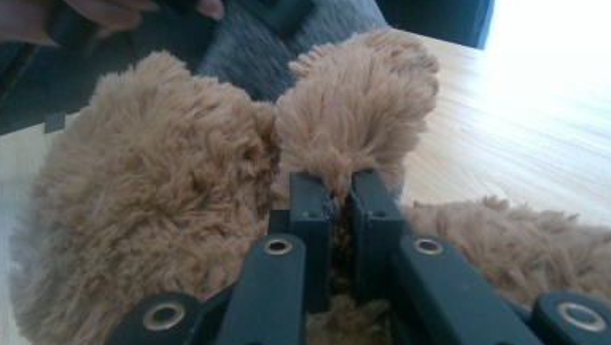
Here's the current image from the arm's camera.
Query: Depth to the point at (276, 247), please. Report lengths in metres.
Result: Depth: 0.072 m.
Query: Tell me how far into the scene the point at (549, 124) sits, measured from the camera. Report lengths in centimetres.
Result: Somewhere near 33.1 cm.
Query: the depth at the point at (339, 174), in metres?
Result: Roughly 0.094 m from the viewpoint.
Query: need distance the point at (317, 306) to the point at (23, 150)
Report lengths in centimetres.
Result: 40.3 cm
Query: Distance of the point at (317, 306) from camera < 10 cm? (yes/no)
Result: yes
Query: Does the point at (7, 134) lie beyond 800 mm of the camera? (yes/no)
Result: no
